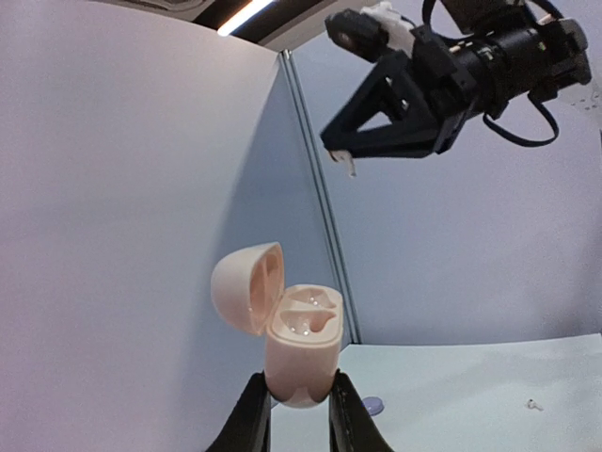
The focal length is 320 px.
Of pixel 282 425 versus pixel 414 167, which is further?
pixel 414 167

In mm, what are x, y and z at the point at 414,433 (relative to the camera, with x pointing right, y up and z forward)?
(199, -364, 445)

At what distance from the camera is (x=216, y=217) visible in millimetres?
650

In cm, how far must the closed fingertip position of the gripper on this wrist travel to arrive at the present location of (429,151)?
19.1

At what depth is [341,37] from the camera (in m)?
0.242

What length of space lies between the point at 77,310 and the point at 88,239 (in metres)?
0.114

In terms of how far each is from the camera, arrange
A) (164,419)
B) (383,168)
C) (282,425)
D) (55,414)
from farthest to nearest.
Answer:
(383,168), (282,425), (164,419), (55,414)

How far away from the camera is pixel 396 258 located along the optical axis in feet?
2.767

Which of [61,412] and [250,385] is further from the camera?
[61,412]

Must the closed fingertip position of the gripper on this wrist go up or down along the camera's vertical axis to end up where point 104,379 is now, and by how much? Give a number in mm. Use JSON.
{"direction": "down", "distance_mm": 199}

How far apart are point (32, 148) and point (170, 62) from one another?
13.91 inches

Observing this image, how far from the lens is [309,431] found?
1.745 ft

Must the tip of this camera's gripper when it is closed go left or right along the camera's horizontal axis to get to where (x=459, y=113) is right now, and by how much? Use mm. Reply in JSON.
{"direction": "right", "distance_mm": 100}

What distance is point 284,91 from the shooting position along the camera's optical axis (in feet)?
3.018

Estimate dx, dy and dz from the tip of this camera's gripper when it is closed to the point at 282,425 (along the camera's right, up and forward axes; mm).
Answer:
(-33, -366, 478)

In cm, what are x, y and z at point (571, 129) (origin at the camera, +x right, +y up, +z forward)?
(60.6, 20.4, 51.4)

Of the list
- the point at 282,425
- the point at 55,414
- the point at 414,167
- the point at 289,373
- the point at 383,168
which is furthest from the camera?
the point at 383,168

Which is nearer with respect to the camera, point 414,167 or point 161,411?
point 161,411

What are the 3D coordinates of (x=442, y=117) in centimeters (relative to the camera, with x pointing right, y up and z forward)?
(8.9, 6.5, 17.8)

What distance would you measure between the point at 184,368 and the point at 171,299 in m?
0.132

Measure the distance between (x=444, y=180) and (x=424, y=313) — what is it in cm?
36.1

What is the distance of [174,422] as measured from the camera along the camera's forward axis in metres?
0.478

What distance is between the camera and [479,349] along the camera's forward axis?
0.643 meters

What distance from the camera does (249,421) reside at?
0.067 m

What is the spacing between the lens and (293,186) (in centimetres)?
86.7

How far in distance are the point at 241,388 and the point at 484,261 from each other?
636mm

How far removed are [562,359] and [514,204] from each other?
1.198 feet
